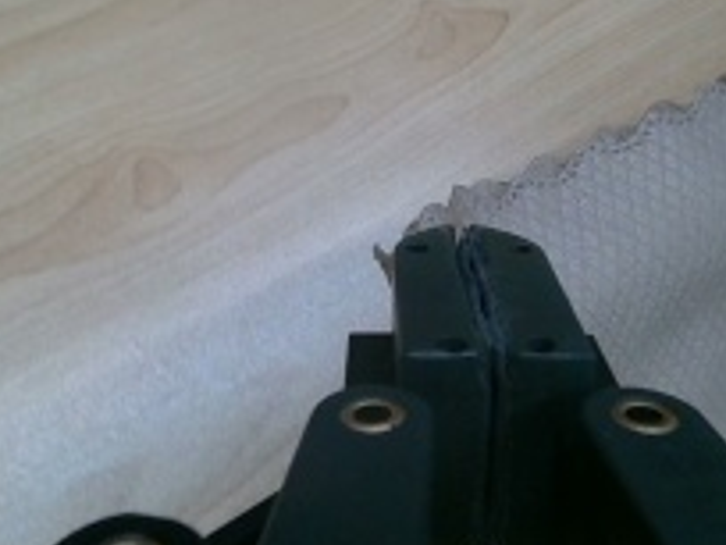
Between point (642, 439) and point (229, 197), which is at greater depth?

Point (229, 197)

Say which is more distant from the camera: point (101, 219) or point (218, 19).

Point (218, 19)

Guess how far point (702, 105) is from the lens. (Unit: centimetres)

13.7cm

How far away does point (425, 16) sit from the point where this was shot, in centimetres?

23.5cm

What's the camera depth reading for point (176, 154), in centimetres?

19.5cm

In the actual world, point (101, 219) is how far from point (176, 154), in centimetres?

2.5cm

